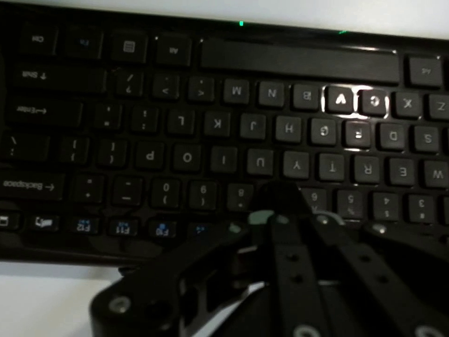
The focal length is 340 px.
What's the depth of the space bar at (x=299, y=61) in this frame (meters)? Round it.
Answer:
0.19m.
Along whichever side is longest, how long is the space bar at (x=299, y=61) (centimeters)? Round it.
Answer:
11cm.
